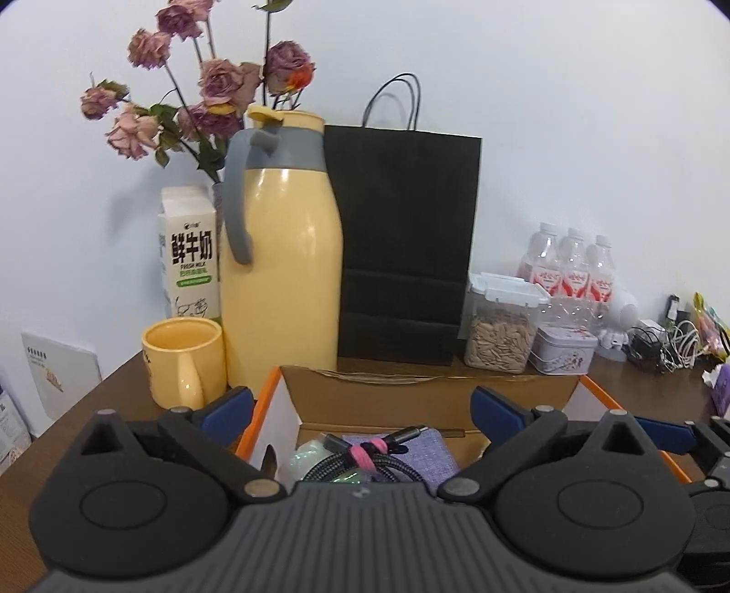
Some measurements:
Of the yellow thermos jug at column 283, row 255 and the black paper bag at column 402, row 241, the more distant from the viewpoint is the black paper bag.
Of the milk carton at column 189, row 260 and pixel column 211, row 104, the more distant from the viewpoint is the milk carton at column 189, row 260.
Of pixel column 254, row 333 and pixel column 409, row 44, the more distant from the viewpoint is pixel column 409, row 44.
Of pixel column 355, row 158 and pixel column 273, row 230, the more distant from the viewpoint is pixel column 355, row 158.
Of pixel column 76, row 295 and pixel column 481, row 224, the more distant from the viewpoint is pixel column 76, row 295.
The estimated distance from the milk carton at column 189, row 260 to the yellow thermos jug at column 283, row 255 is 7 inches.
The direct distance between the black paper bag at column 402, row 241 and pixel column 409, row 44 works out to 14 inches.
